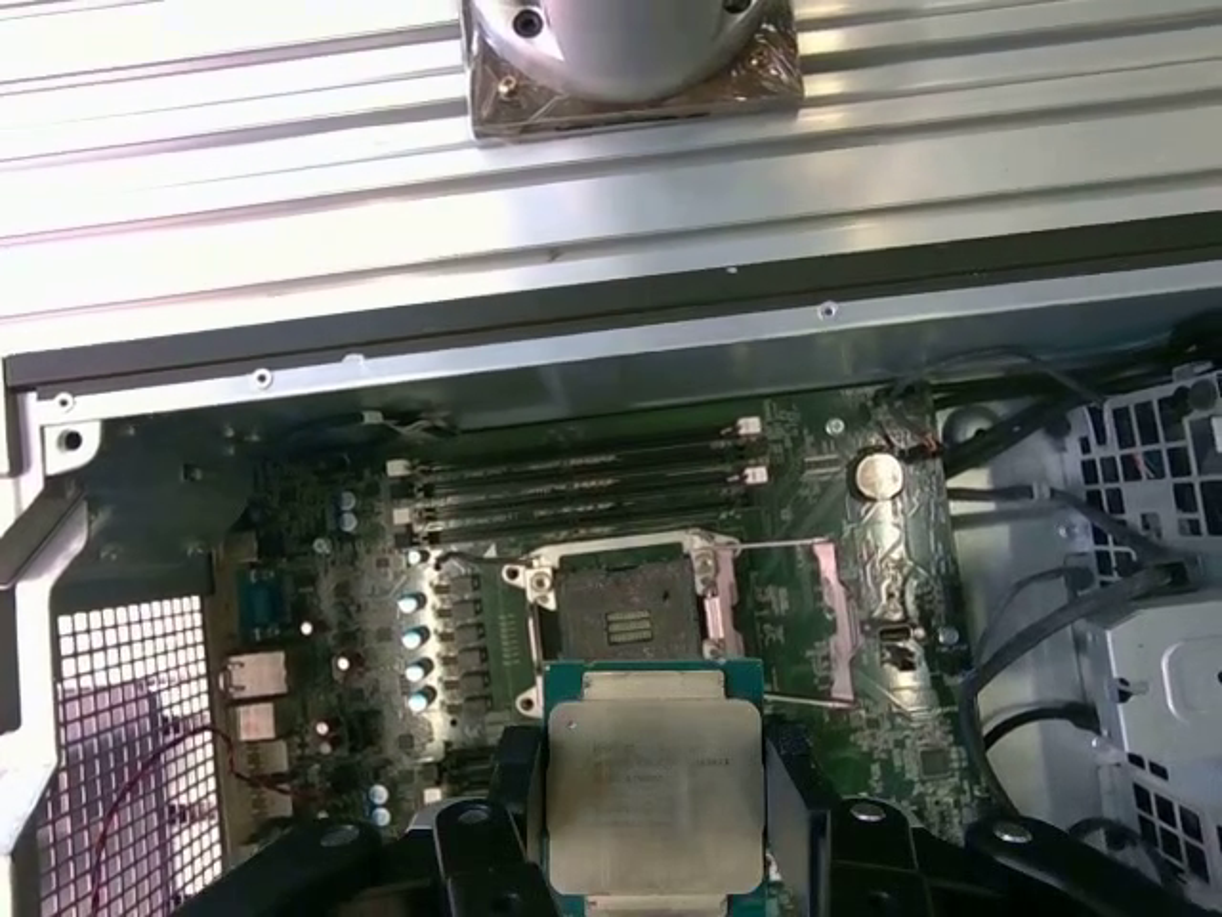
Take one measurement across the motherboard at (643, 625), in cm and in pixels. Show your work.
Real size ~ 30.4 cm
Endpoints: (233, 645), (960, 611)
Apparent size = sqrt((960 - 233)**2 + (645 - 611)**2) = 728 px
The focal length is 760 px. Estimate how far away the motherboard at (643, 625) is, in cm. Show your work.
Distance from the camera = focal length * real size / apparent size = 760 * 30.4 / 728 = 31.7 cm
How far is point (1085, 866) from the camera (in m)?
0.095
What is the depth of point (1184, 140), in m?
0.356
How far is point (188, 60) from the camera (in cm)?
37.4
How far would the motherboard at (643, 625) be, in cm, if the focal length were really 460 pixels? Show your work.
Distance from the camera = focal length * real size / apparent size = 460 * 30.4 / 728 = 19.2 cm
